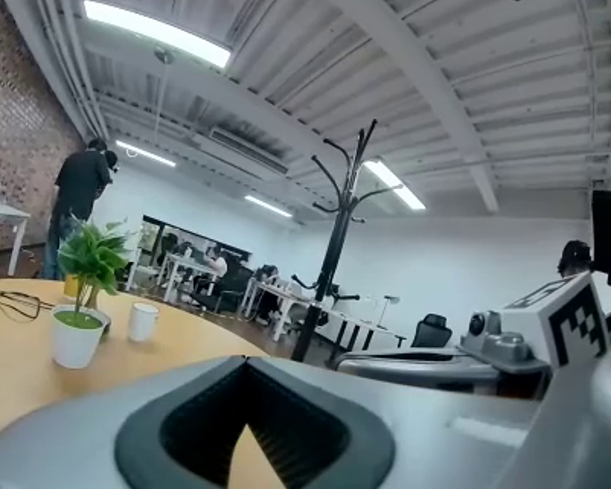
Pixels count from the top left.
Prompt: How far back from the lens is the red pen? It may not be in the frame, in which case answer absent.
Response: absent

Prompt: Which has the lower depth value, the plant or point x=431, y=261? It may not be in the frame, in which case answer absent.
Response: The plant.

